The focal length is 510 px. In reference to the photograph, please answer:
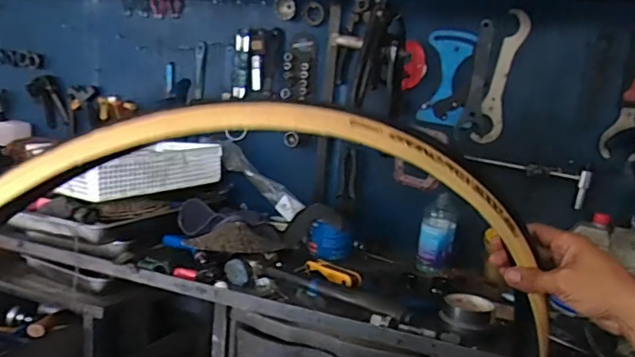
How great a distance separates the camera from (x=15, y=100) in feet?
4.96

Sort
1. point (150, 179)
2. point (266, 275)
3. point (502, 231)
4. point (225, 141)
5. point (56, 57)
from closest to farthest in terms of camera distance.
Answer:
point (502, 231)
point (266, 275)
point (150, 179)
point (225, 141)
point (56, 57)

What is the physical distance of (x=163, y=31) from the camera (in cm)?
134.7

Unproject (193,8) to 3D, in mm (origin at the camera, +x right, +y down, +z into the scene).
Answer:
(-304, -418, 1311)

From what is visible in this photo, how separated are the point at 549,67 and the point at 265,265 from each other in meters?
0.70

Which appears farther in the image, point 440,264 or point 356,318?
point 440,264

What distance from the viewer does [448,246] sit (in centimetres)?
110.3

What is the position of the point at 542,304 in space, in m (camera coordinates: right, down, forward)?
(0.245, 0.138, 0.539)

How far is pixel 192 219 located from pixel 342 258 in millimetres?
319

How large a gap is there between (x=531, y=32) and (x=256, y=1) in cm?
62.1

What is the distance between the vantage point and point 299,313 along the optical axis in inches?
32.43

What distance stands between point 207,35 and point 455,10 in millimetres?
604

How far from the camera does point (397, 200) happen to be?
1.14 metres

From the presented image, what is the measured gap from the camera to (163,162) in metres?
1.08

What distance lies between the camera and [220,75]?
130.2cm

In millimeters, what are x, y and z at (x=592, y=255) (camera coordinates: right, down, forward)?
(269, 75, 482)

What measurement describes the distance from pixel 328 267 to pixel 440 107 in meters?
0.42

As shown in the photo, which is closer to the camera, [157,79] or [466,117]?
[466,117]

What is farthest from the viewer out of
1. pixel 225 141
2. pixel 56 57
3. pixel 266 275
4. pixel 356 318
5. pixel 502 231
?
pixel 56 57

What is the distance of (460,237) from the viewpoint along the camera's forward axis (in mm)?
1092

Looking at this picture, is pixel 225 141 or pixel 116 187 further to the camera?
pixel 225 141

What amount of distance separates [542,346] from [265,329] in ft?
1.51

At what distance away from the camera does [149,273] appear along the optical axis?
3.002 feet
